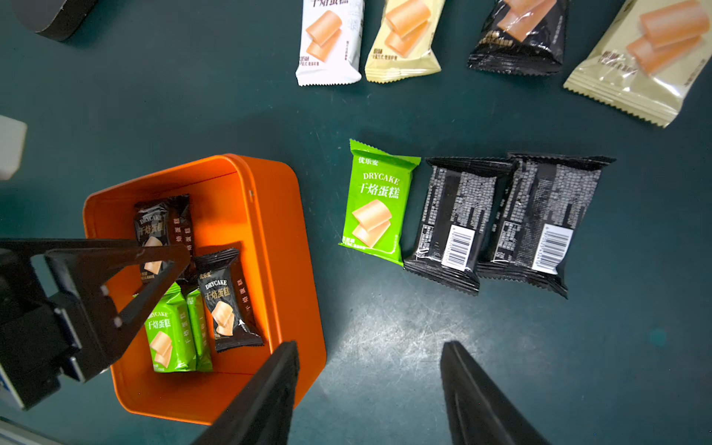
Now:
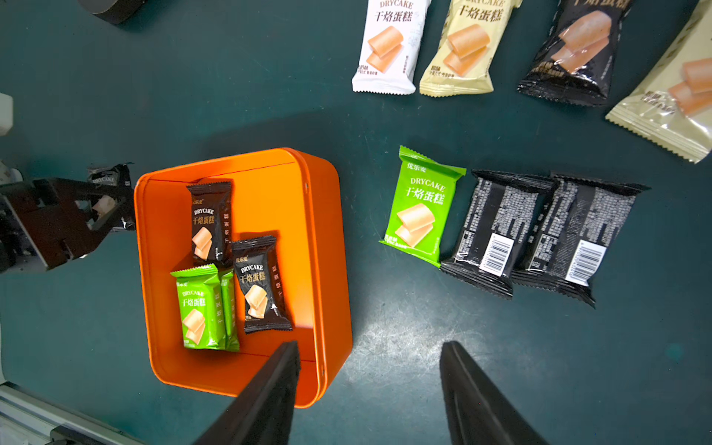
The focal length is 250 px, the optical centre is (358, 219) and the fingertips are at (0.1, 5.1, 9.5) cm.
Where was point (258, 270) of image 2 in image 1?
[223, 285]
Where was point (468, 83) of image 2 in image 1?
[413, 64]
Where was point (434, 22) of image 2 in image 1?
[375, 2]
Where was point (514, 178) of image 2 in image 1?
[470, 162]
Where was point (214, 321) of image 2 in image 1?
[181, 342]
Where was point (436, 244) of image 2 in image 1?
[395, 242]
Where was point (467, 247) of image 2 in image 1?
[427, 242]
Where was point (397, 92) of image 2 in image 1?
[343, 82]
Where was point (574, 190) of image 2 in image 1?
[533, 169]
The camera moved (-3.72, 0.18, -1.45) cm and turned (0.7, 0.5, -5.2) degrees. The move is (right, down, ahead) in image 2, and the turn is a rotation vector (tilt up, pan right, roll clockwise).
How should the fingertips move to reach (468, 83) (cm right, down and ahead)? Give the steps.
In image 1: (413, 64)
Lens distortion: small
Without the rotation = (413, 64) rotated by (-0.7, -0.5, 5.2) degrees = (424, 74)
Disparity in x = 424 - 468 = -44 px
Pixels from centre = 424 - 358 = 66 px
Depth = (focal length * move right - pixels from centre * move ahead) / disparity = (250 * (-3.72) - 66 * (-1.45)) / (-44) = (-930 - (-95.7)) / (-44) = -834.3 / (-44) = 19.0 cm
Right of the camera ≈ 8.4 cm
Down from the camera ≈ -9.6 cm
From the fingertips = (right, down, depth) - fingertips = (8.4, -9.6, 19.0) - (0.1, 5.1, 9.5) = (8.3, -14.7, 9.5) cm
Between the fingers? no
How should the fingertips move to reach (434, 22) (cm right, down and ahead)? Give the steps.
In image 1: (375, 2)
Lens distortion: small
Without the rotation = (375, 2) rotated by (-0.7, -0.5, 5.2) degrees = (392, 10)
Disparity in x = 392 - 434 = -42 px
Pixels from centre = 392 - 358 = 34 px
Depth = (focal length * move right - pixels from centre * move ahead) / disparity = (250 * (-3.72) - 34 * (-1.45)) / (-42) = (-930 - (-49.3)) / (-42) = -880.7 / (-42) = 21.0 cm
Right of the camera ≈ 6.4 cm
Down from the camera ≈ -15.5 cm
From the fingertips = (right, down, depth) - fingertips = (6.4, -15.5, 21.0) - (0.1, 5.1, 9.5) = (6.3, -20.6, 11.5) cm
Between the fingers? no
